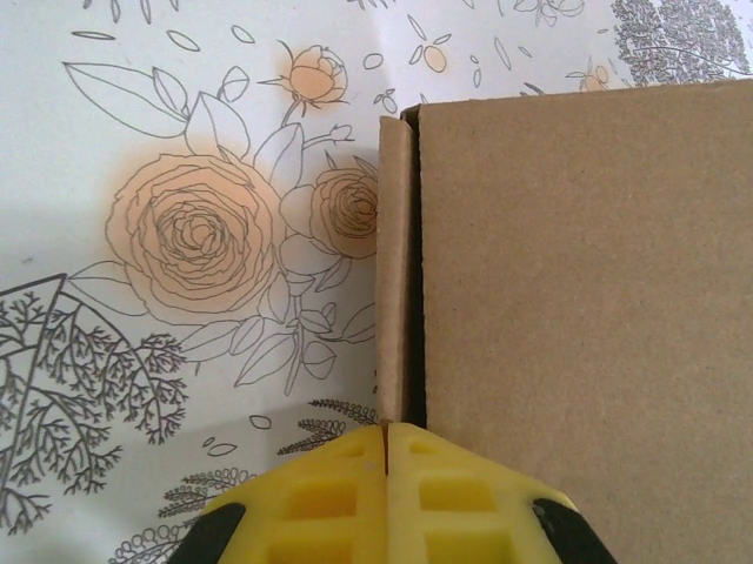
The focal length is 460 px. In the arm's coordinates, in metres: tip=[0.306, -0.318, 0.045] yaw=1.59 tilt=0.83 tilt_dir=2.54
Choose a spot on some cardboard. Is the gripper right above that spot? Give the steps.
Cardboard: at (586, 229)
Spot straight below the gripper: (330, 435)
Error right in the image ≈ 0.029 m
Error up in the image ≈ 0.043 m
Image right, in the arm's axes = (cos(yaw), sin(yaw)) = (cos(1.59), sin(1.59)) = (-0.019, 1.000)
Image up, in the arm's axes = (-sin(yaw), cos(yaw)) = (-1.000, -0.019)
Move = error right × image right + error up × image up = 0.029 × (-0.019, 1.000) + 0.043 × (-1.000, -0.019) = (-0.044, 0.028) m
Goal = tip + move = (0.306, -0.318) + (-0.044, 0.028) = (0.262, -0.290) m
Length of the move = √((-0.044)² + 0.028²) = 0.052 m
Lined up (within 0.02 m)? 0.052 ≥ 0.02, so no
